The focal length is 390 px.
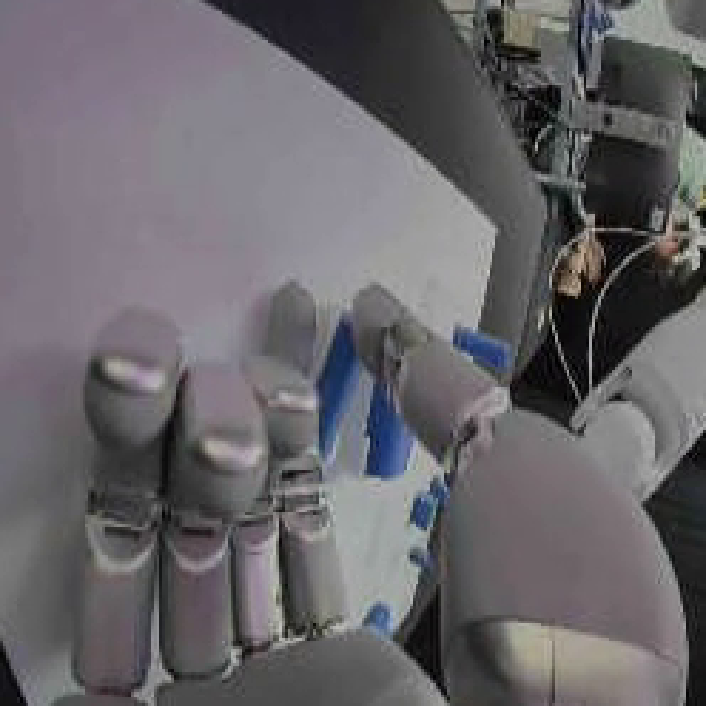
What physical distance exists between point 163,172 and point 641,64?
4.795 ft

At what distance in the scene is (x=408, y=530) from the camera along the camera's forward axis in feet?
1.069

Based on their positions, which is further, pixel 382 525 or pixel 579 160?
pixel 579 160

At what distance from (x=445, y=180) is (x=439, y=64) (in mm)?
57

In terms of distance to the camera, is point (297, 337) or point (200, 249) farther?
point (297, 337)

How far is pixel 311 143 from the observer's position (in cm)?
12.9

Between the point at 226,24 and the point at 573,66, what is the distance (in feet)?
4.262

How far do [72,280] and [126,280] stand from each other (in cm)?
1.4

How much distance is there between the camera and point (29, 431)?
0.069 m

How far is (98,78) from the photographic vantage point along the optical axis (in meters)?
0.068

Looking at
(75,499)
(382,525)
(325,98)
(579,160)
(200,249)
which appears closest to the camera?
(75,499)

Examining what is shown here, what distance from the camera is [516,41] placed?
1.059 m

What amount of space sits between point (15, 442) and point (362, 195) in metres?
0.142

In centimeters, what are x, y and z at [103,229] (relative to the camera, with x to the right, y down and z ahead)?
(-5.8, -2.5, 7.7)

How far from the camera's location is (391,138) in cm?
17.0

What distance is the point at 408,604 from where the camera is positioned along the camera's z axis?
1.378 feet

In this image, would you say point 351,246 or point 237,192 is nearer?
point 237,192

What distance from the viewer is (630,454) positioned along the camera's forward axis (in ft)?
1.011

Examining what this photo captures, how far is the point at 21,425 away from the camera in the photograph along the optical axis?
6.7 centimetres

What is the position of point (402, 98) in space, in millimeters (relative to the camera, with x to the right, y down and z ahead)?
(24, -99, 171)

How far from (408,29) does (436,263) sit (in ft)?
0.371

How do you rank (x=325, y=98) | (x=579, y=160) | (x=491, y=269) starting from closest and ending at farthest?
(x=325, y=98) < (x=491, y=269) < (x=579, y=160)

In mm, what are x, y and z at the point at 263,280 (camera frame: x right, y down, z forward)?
(-29, -19, 123)
